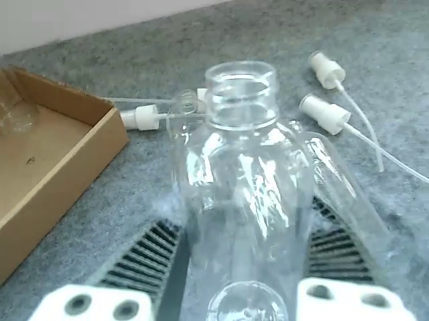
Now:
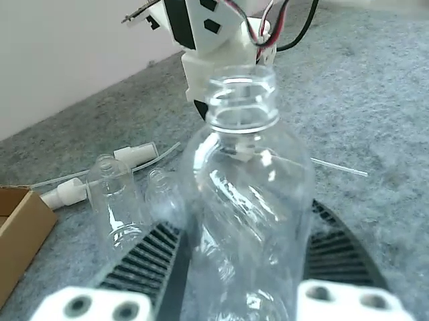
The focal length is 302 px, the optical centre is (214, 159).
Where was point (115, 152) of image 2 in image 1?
[198, 90]
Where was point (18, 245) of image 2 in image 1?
[93, 158]
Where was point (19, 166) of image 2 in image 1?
[95, 70]
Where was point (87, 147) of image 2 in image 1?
[166, 72]
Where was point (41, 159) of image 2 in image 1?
[118, 70]
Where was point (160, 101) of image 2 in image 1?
[250, 44]
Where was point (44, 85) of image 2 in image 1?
out of view
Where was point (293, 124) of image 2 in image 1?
[394, 119]
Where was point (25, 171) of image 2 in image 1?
[102, 78]
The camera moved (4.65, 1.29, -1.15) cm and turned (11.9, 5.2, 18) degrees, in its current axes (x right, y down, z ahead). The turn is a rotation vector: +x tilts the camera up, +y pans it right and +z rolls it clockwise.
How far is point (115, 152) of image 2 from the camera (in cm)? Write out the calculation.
Same point in image 1: (198, 90)
Lens distortion: small
Without the rotation = (198, 90) rotated by (-11.9, -5.2, -18) degrees = (161, 165)
Disparity in x = 161 - 115 = 46 px
Pixels from centre = 161 - 214 = -53 px
Depth = (focal length * move right - pixels from centre * move ahead) / disparity = (302 * 4.65 - (-53) * (-1.15)) / 46 = (1404.3 - 60.95) / 46 = 1343.35 / 46 = 29.2 cm
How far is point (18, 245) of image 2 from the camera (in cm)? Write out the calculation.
Same point in image 1: (93, 158)
Lens distortion: small
Without the rotation = (93, 158) rotated by (-11.9, -5.2, -18) degrees = (72, 267)
Disparity in x = 72 - 18 = 54 px
Pixels from centre = 72 - 214 = -142 px
Depth = (focal length * move right - pixels from centre * move ahead) / disparity = (302 * 4.65 - (-142) * (-1.15)) / 54 = (1404.3 - 163.3) / 54 = 1241 / 54 = 23.0 cm
